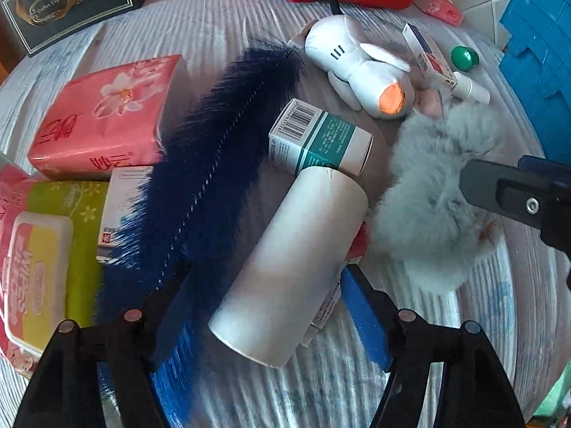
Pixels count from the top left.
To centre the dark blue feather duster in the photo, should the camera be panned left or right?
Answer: left
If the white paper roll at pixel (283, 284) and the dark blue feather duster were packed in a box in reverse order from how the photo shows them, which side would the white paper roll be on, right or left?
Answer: left
